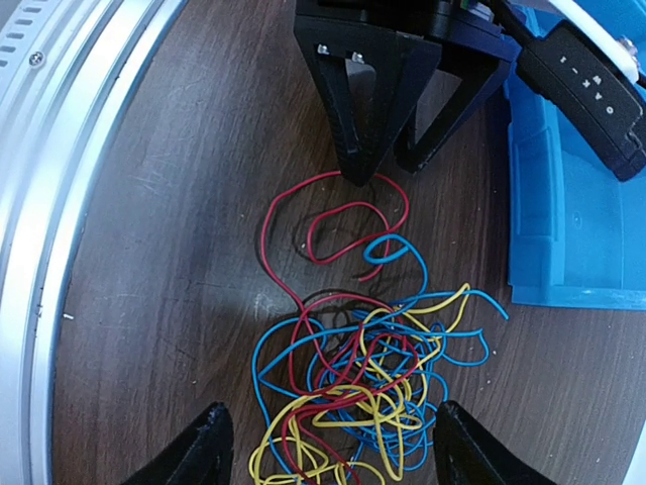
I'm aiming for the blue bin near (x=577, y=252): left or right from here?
right
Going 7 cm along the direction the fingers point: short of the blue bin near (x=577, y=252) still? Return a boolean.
true
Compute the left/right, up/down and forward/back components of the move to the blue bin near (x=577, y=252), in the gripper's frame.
22.5 cm to the right; 2.5 cm down; 16.7 cm forward
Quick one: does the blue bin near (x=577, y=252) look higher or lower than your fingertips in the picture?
higher
